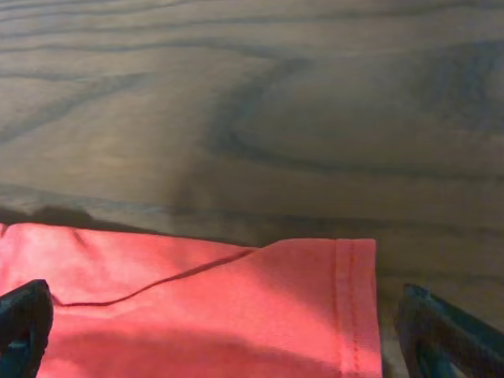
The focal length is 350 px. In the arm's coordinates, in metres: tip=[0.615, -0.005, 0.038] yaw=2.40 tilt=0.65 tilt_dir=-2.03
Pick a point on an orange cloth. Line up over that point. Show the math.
Orange cloth: pixel (180, 307)
Where the gripper would land: (245, 294)
Offset right in the image: about -0.026 m
Offset up in the image: about -0.007 m
Image right, in the arm's axes = (cos(yaw), sin(yaw)) = (cos(2.40), sin(2.40)) = (-0.737, 0.675)
Image up, in the arm's axes = (-sin(yaw), cos(yaw)) = (-0.675, -0.737)
Move = offset right * image right + offset up * image up = -0.026 * (-0.737, 0.675) + (-0.007) * (-0.675, -0.737) = (0.024, -0.012) m
New position = tip + move = (0.615, -0.005) + (0.024, -0.012) = (0.639, -0.017) m
Length of the move = sqrt(0.024^2 + (-0.012)^2) = 0.027 m
Lined up before the move (within 0.02 m)? 0.027 >= 0.02, so no
